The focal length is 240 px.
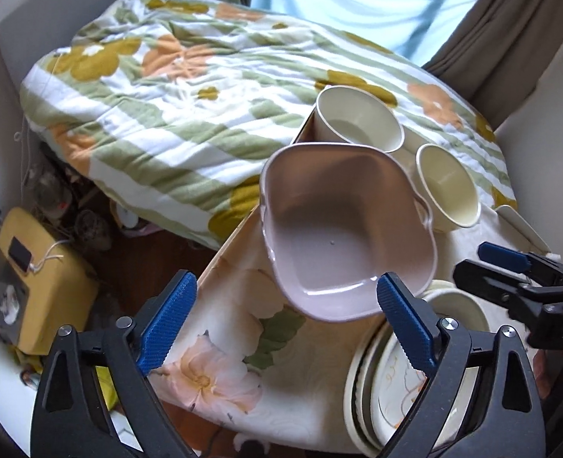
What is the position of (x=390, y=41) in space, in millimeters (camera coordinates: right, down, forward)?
(612, -1030, 928)

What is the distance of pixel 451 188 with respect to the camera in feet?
0.839

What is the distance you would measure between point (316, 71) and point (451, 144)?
1.724ft

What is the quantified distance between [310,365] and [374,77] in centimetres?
86.6

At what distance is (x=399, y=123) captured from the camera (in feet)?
0.792

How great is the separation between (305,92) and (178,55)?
1.422ft

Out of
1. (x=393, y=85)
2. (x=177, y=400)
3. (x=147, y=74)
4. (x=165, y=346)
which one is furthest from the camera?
(x=393, y=85)

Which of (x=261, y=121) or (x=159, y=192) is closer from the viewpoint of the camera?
(x=159, y=192)

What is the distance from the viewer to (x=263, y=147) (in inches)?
18.37

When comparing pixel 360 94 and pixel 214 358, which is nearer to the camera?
pixel 214 358

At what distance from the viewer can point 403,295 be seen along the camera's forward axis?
0.088 metres

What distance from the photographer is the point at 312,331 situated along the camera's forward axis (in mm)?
195

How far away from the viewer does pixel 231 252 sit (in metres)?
0.193

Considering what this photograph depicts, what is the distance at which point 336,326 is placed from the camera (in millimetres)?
200

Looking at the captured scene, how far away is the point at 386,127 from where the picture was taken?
0.842 ft

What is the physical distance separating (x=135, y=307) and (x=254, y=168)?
2.383 ft

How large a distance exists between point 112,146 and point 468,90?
1.575 meters

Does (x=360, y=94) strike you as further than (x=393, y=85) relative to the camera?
No

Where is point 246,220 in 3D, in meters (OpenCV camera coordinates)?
(-0.028, -0.007, 0.195)

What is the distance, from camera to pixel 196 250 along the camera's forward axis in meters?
0.892

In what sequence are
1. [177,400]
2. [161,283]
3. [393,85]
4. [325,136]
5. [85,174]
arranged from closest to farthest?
[177,400] < [325,136] < [85,174] < [393,85] < [161,283]

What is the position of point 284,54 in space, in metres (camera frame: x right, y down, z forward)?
(0.007, -0.568, 0.636)

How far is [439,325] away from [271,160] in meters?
0.156
